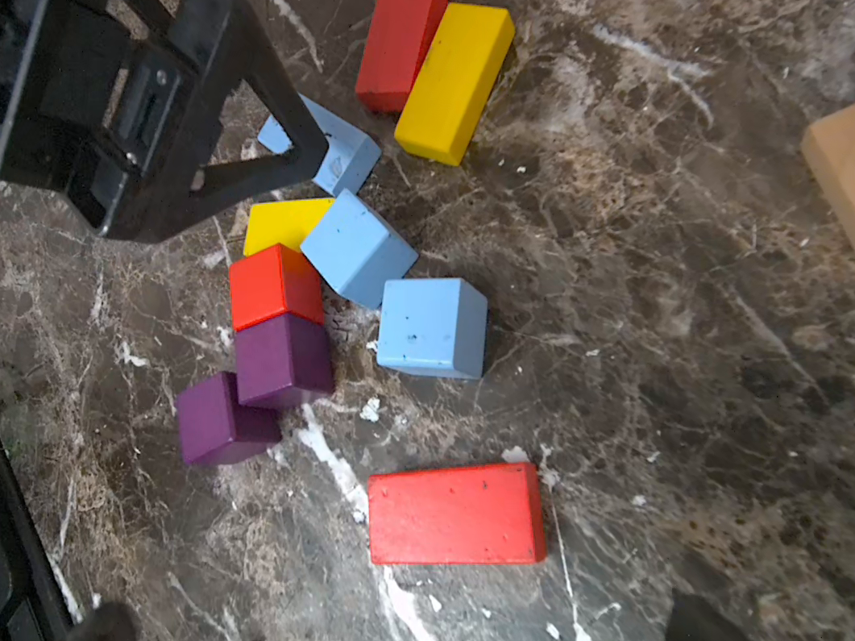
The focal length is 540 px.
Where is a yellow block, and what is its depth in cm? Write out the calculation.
Pixel: (474, 35)
Edges: (422, 67), (488, 94)
Size in pixels = √((488 - 422)² + (94 - 67)²) = 71 px
Actual size ≈ 3.1 cm
Distance from the camera = focal length × actual size / size in pixels = 540 × 3.1 / 71 = 23.6 cm
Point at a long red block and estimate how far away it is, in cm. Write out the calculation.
Pixel: (462, 516)
Edges: (369, 518), (541, 512)
Size in pixels = √((541 - 369)² + (518 - 512)²) = 172 px
Actual size ≈ 6.2 cm
Distance from the camera = focal length × actual size / size in pixels = 540 × 6.2 / 172 = 19.5 cm
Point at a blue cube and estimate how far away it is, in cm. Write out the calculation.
Pixel: (436, 311)
Edges: (380, 323), (485, 330)
Size in pixels = √((485 - 380)² + (330 - 323)²) = 105 px
Actual size ≈ 3.8 cm
Distance from the camera = focal length × actual size / size in pixels = 540 × 3.8 / 105 = 19.5 cm
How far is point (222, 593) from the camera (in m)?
0.241
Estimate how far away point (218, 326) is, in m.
0.275
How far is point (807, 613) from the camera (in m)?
0.150
